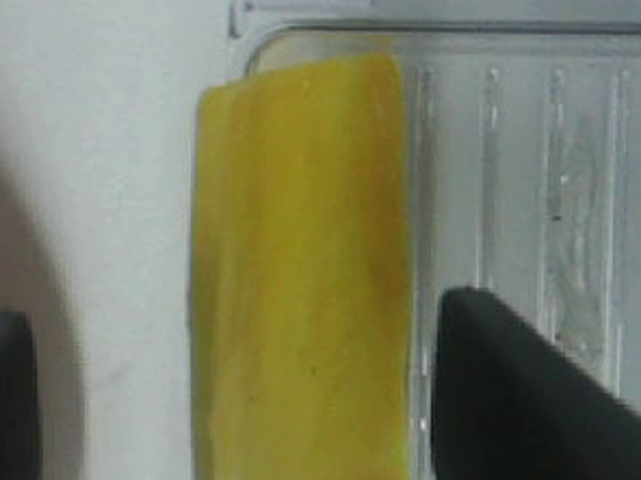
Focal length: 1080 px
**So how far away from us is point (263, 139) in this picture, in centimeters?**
approximately 14.1 centimeters

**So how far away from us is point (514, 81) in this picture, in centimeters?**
approximately 19.5 centimeters

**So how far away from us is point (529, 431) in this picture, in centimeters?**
approximately 9.5 centimeters

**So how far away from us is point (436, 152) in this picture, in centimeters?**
approximately 19.9 centimeters

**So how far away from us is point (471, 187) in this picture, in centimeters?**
approximately 20.0 centimeters

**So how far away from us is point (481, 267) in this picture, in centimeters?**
approximately 20.3 centimeters

